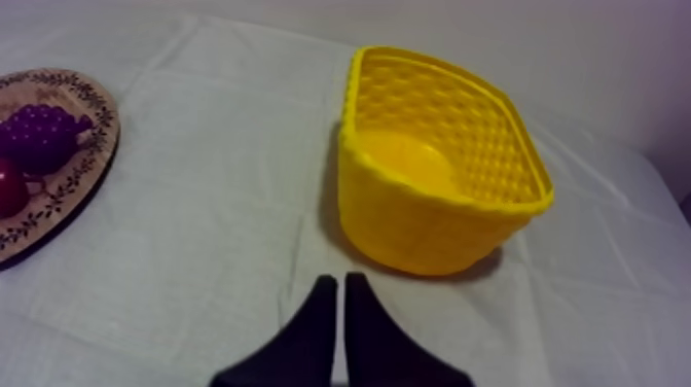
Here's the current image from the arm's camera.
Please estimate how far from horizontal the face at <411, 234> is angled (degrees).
About 82 degrees

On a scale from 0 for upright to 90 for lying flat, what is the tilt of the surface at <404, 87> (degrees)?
About 8 degrees

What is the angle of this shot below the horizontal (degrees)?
About 44 degrees

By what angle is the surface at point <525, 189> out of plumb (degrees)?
About 10 degrees

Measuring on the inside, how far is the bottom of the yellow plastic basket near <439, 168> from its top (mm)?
About 105 millimeters

